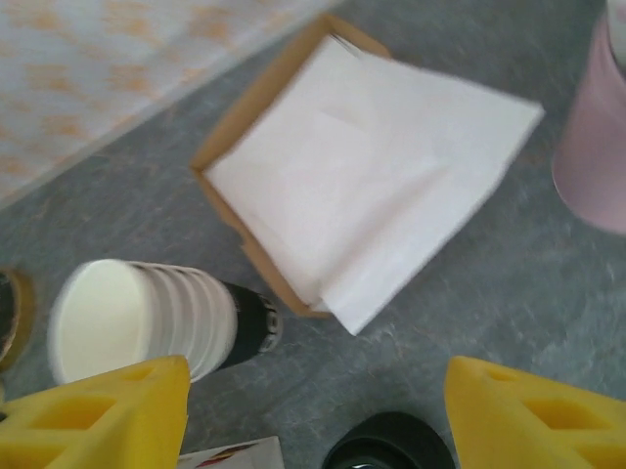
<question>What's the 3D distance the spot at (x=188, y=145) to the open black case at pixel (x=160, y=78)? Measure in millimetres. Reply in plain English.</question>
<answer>I can't tell, because I don't see any open black case.</answer>
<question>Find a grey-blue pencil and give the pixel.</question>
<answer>I'd need a view that shows the grey-blue pencil, and this one doesn't.</answer>
<question>Find the gray counter. Give the pixel, then the depth in millimetres.</question>
<answer>(x=469, y=283), 316 mm</answer>
